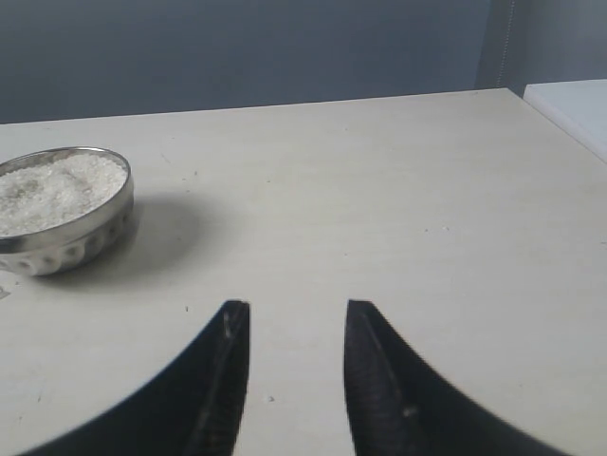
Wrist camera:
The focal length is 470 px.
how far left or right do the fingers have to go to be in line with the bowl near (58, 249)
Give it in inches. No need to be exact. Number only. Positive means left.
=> 7
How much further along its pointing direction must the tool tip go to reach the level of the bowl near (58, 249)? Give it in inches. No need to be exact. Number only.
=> 9
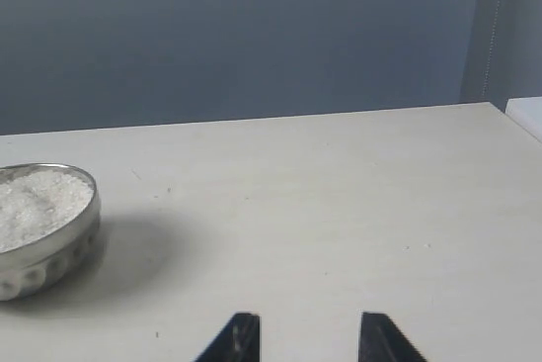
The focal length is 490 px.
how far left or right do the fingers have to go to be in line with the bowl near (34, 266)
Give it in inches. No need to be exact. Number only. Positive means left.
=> 8
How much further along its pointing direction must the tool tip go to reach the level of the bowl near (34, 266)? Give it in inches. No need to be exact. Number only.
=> 8
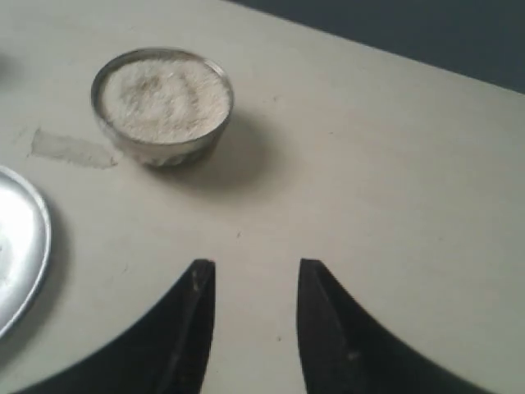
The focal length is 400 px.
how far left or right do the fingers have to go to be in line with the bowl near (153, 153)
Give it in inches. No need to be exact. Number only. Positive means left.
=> 4
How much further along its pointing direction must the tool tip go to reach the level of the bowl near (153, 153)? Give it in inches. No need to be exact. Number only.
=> 10
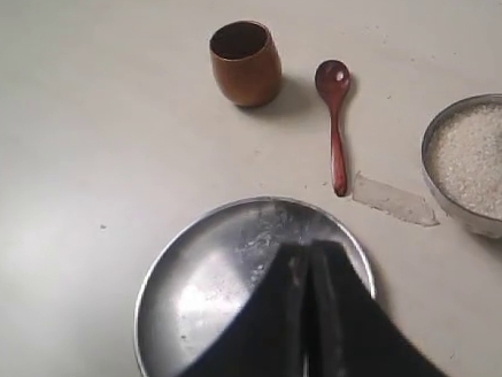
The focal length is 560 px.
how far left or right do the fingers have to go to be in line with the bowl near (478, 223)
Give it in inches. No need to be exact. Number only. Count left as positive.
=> -5
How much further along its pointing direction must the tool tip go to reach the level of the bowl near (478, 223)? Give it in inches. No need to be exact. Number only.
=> 12
